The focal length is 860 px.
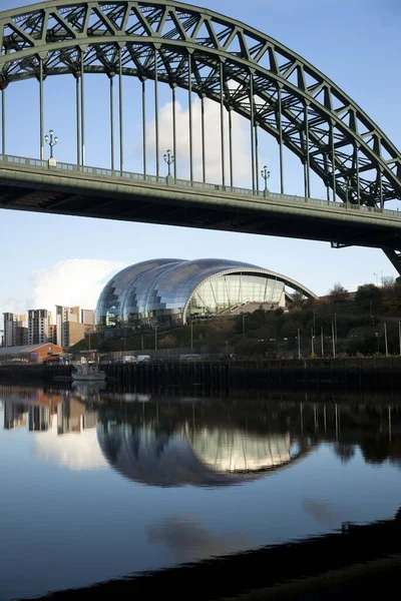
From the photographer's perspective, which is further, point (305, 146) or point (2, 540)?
point (305, 146)

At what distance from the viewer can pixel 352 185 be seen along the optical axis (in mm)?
75375

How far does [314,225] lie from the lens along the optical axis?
7306 centimetres

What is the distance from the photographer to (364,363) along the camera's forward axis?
2854 inches

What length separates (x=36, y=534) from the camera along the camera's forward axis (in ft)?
72.7

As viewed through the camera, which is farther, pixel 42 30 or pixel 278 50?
pixel 278 50

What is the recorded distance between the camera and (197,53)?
61.8 m

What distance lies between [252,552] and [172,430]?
27272 millimetres

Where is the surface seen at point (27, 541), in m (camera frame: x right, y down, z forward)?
(-4.29, 5.99, 21.45)

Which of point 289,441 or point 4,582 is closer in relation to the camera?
point 4,582

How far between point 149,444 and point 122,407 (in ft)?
88.0

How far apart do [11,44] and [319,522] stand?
1518 inches

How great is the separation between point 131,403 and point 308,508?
4874 centimetres

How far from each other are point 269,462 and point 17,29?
30619 mm

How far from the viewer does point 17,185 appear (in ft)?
164

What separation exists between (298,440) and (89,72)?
32374 mm

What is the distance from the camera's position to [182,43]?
5944 centimetres

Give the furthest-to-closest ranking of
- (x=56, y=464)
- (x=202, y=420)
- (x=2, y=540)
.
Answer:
1. (x=202, y=420)
2. (x=56, y=464)
3. (x=2, y=540)

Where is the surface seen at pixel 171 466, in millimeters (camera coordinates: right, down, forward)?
(-1114, 6470, 33688)

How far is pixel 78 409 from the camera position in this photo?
221 feet

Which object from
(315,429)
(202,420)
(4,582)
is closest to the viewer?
(4,582)

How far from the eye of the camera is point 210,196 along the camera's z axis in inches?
2325

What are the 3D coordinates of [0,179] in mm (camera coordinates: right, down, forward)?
(-11235, -6786, 48531)
